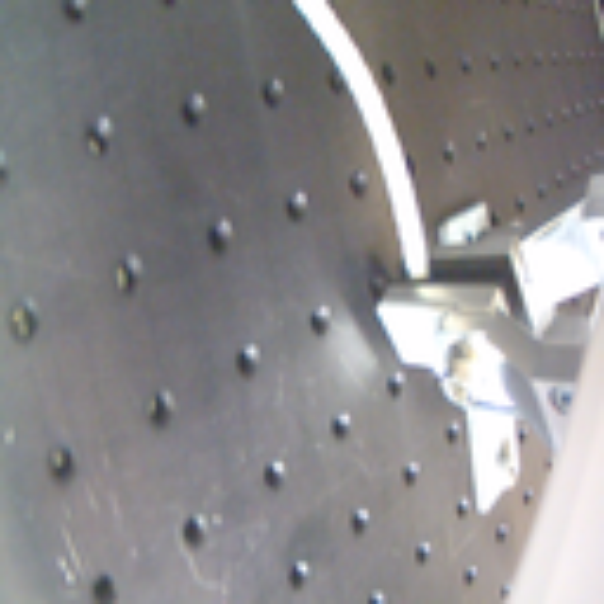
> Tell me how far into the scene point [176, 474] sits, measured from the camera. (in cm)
11.3 cm
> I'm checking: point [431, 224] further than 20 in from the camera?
no
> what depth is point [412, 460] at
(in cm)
16.2 cm
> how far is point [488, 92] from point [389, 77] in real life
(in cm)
6.2 cm
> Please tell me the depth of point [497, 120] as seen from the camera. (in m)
0.201 m
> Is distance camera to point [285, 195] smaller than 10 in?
yes
